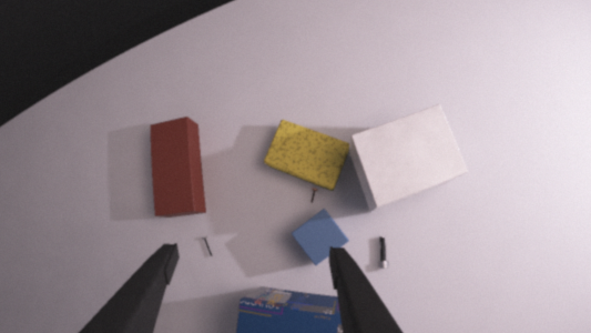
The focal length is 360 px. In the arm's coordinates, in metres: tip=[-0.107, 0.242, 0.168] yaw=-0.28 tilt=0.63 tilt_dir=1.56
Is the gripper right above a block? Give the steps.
Block: at (319, 236)
Where the gripper would land if lowered vertically: (310, 239)
Offset right in the image ~ 0.011 m
Offset up in the image ~ 0.003 m
Image right, in the arm's axes = (cos(yaw), sin(yaw)) = (cos(-0.28), sin(-0.28)) = (0.961, -0.276)
Image up, in the arm's axes = (-sin(yaw), cos(yaw)) = (0.276, 0.961)
Move = offset right * image right + offset up * image up = 0.011 * (0.961, -0.276) + 0.003 * (0.276, 0.961) = (0.011, 0.000) m
New position = tip + move = (-0.107, 0.242) + (0.011, 0.000) = (-0.096, 0.242) m
Distance to move = sqrt(0.011**2 + 0.000**2) = 0.011 m
Lined up (within 0.02 m)? 0.011 < 0.02, so yes
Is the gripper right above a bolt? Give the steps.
Bolt: at (383, 254)
Where the gripper would land if lowered vertically: (310, 239)
Offset right in the image ~ 0.081 m
Offset up in the image ~ -0.020 m
Image right, in the arm's axes = (cos(yaw), sin(yaw)) = (cos(-0.28), sin(-0.28)) = (0.961, -0.276)
Image up, in the arm's axes = (-sin(yaw), cos(yaw)) = (0.276, 0.961)
Move = offset right * image right + offset up * image up = 0.081 * (0.961, -0.276) + (-0.020) * (0.276, 0.961) = (0.072, -0.042) m
New position = tip + move = (-0.107, 0.242) + (0.072, -0.042) = (-0.035, 0.200) m
Distance to move = sqrt(0.072**2 + (-0.042)**2) = 0.083 m
Lined up (within 0.02 m)? 0.083 >= 0.02, so no
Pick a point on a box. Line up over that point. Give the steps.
Box: at (286, 331)
Where the gripper would land if lowered vertically: (310, 239)
Offset right in the image ~ -0.016 m
Offset up in the image ~ -0.088 m
Image right, in the arm's axes = (cos(yaw), sin(yaw)) = (cos(-0.28), sin(-0.28)) = (0.961, -0.276)
Image up, in the arm's axes = (-sin(yaw), cos(yaw)) = (0.276, 0.961)
Move = offset right * image right + offset up * image up = -0.016 * (0.961, -0.276) + (-0.088) * (0.276, 0.961) = (-0.040, -0.080) m
New position = tip + move = (-0.107, 0.242) + (-0.040, -0.080) = (-0.147, 0.162) m
Distance to move = sqrt((-0.040)**2 + (-0.080)**2) = 0.089 m
Already lined up (within 0.02 m)? 0.089 >= 0.02, so no
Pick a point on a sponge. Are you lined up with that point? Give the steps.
Sponge: at (307, 154)
Where the gripper would land if lowered vertically: (310, 239)
Offset right in the image ~ -0.004 m
Offset up in the image ~ 0.096 m
Image right, in the arm's axes = (cos(yaw), sin(yaw)) = (cos(-0.28), sin(-0.28)) = (0.961, -0.276)
Image up, in the arm's axes = (-sin(yaw), cos(yaw)) = (0.276, 0.961)
Move = offset right * image right + offset up * image up = -0.004 * (0.961, -0.276) + 0.096 * (0.276, 0.961) = (0.023, 0.093) m
New position = tip + move = (-0.107, 0.242) + (0.023, 0.093) = (-0.084, 0.335) m
Distance to move = sqrt(0.023**2 + 0.093**2) = 0.096 m
Lined up (within 0.02 m)? 0.096 >= 0.02, so no
